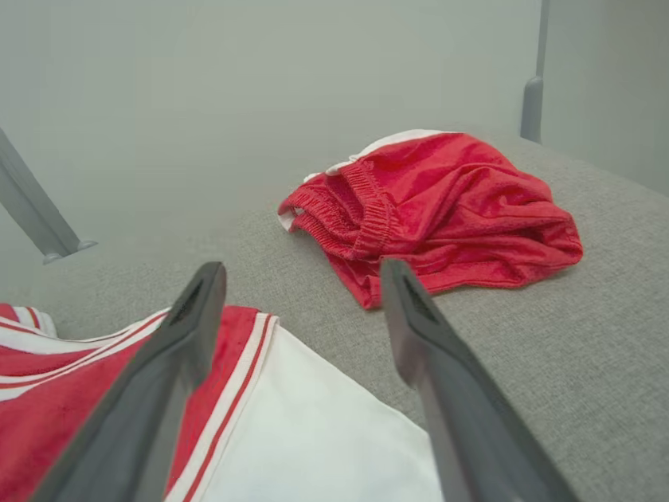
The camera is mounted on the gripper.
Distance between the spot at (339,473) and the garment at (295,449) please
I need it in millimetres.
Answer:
Approx. 24 millimetres.
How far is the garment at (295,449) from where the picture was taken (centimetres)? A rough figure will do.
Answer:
Approx. 20 centimetres.
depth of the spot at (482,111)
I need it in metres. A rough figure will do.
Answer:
Approx. 0.83 metres.
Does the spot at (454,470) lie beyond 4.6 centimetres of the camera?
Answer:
Yep.
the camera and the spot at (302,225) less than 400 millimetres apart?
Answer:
Yep.
